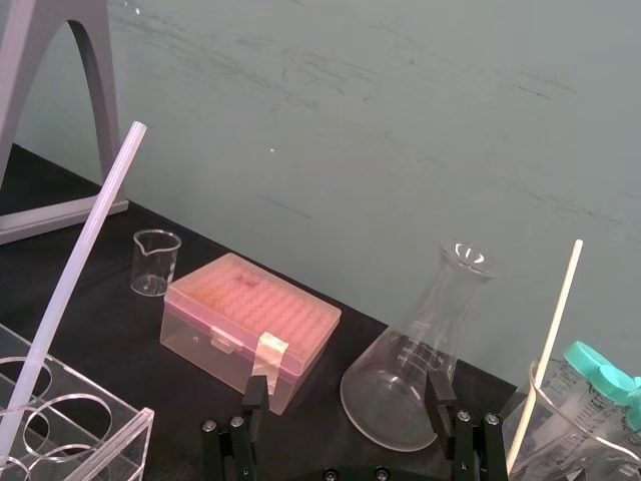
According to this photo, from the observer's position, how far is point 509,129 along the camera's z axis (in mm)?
567

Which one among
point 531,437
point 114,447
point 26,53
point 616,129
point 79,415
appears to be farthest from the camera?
point 616,129

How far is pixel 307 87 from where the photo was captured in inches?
25.22

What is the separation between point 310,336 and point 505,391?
233mm

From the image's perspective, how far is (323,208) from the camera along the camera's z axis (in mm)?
699

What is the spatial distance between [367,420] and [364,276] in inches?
17.09

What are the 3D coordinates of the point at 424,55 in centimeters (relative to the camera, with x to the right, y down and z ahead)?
(14.6, -28.0, 57.3)

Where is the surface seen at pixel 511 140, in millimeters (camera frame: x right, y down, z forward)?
(272, -154, 570)

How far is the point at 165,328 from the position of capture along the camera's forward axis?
298 mm

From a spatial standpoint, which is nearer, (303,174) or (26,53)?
(26,53)

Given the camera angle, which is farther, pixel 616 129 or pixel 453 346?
pixel 616 129

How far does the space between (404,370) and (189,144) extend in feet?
2.056

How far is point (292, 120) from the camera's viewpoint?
0.665 m

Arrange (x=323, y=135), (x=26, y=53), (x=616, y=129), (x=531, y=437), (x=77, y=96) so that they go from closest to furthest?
(x=531, y=437) → (x=26, y=53) → (x=616, y=129) → (x=323, y=135) → (x=77, y=96)

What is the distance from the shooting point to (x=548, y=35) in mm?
518

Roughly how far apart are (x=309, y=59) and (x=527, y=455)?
590mm

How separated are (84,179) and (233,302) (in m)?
0.336

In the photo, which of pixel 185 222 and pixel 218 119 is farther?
pixel 185 222

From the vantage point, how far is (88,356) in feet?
0.913

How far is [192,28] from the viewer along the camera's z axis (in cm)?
67.0

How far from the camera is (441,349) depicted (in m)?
0.268

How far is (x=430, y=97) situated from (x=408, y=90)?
3.5cm

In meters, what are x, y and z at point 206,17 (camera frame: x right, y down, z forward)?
(-0.197, -0.385, 0.656)
